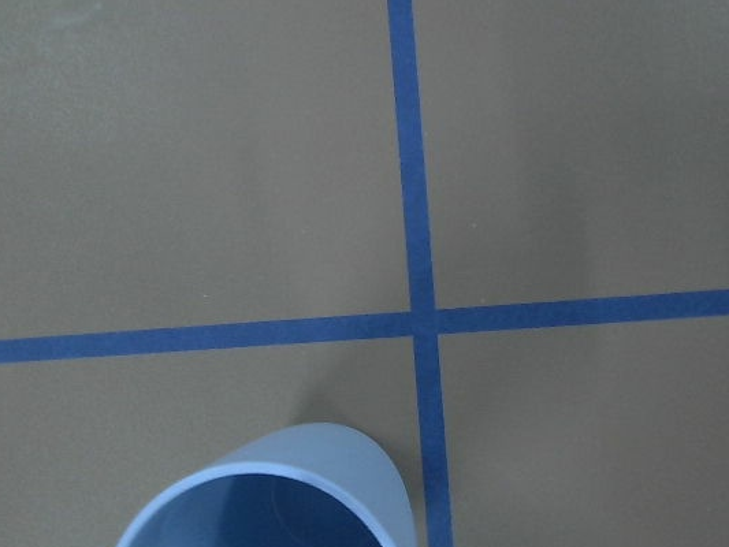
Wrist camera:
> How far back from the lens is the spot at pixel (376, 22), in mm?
257 mm
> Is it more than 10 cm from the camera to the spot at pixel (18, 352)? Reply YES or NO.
YES
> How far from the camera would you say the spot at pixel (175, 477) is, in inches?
10.4 in
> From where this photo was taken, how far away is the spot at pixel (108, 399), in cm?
26.8 cm
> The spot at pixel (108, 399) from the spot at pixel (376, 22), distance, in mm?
191 mm
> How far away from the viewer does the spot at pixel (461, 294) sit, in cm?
25.2 cm
